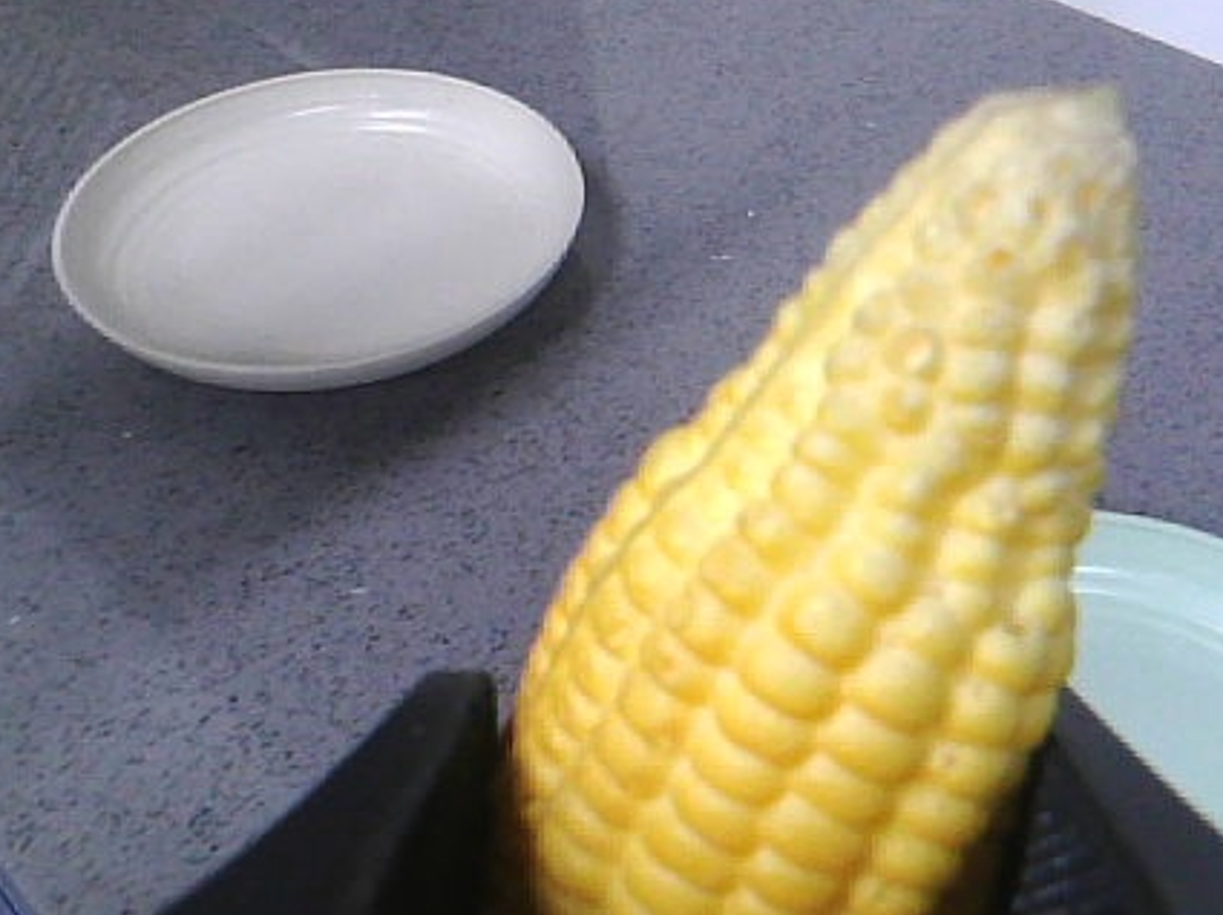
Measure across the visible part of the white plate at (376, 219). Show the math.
True size ≈ 20.3 cm
Edge pixels: (56, 278), (583, 182)
Apparent size = √((583 − 56)² + (278 − 182)²) = 536 px
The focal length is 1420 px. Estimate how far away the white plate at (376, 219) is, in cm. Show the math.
Distance from the camera = focal length × true size / apparent size = 1420 × 20.3 / 536 = 53.8 cm
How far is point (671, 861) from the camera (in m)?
0.10
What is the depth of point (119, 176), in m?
0.59
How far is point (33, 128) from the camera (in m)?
0.67
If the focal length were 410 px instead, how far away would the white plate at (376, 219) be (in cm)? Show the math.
Distance from the camera = focal length × true size / apparent size = 410 × 20.3 / 536 = 15.5 cm
